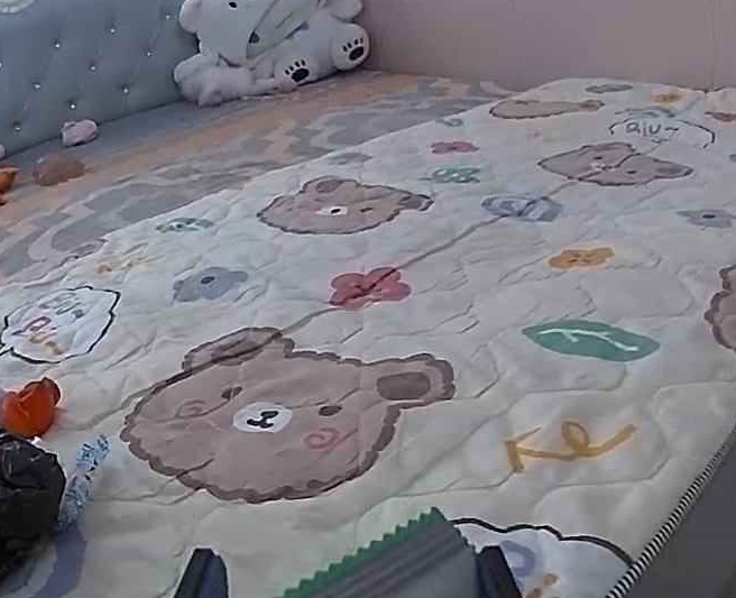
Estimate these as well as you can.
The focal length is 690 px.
Is the surface at <37, 239> farther from the camera than the surface at <382, 318>?
Yes

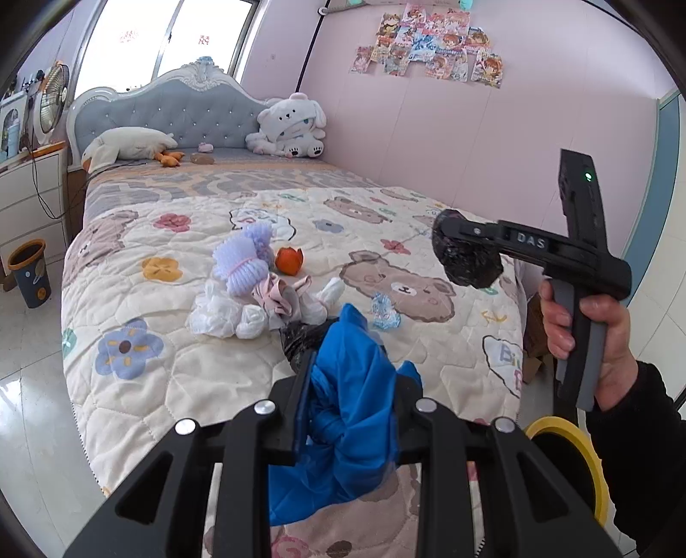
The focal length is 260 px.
Is the surface at <325, 414> farther from the camera than the surface at <452, 340>?
No

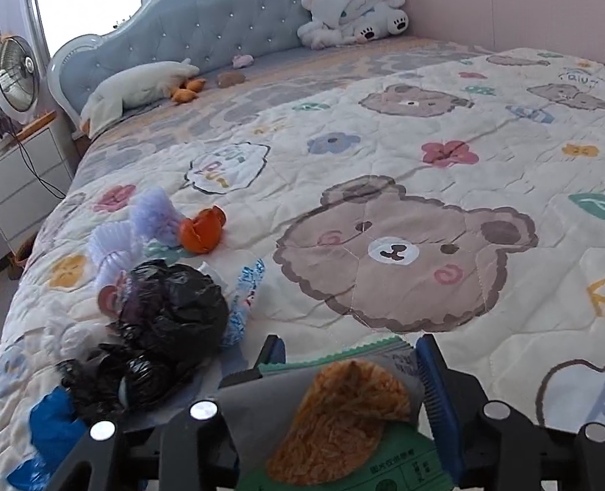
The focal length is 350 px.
Is the surface at <409, 318> farther from the camera than the surface at <596, 16>?
No

